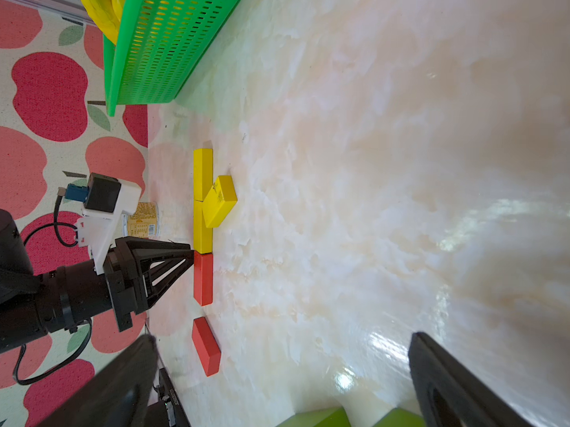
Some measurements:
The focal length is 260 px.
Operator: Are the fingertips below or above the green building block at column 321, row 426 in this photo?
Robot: above
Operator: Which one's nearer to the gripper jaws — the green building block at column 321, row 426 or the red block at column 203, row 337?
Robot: green building block
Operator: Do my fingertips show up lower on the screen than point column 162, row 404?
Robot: no
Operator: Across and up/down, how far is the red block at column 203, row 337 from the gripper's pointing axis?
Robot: left 9.5 cm / down 20.3 cm
